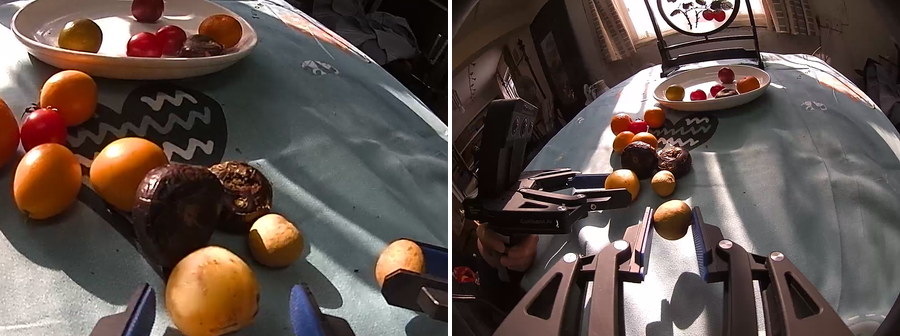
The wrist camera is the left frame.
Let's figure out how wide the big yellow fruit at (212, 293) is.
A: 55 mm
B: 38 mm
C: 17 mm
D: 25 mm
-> B: 38 mm
